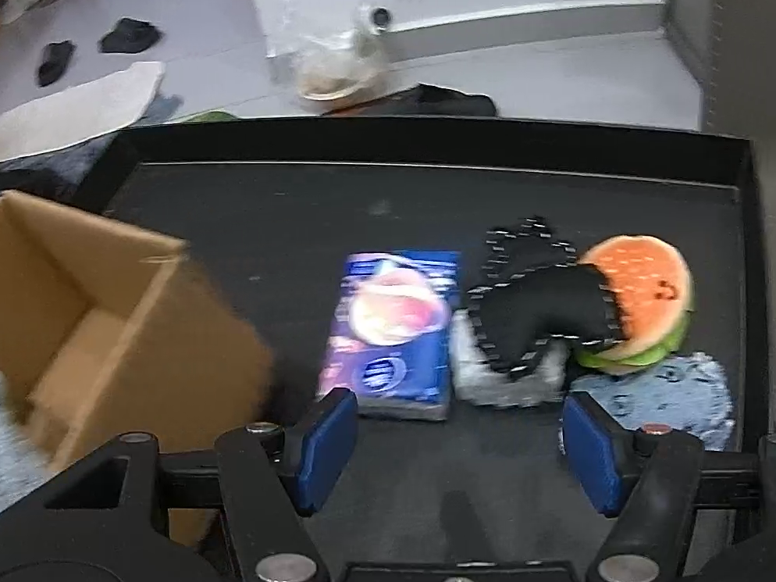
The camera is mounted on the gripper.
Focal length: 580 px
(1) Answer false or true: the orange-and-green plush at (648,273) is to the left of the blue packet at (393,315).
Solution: False
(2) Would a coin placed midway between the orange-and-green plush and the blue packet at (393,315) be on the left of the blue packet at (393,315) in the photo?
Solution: No
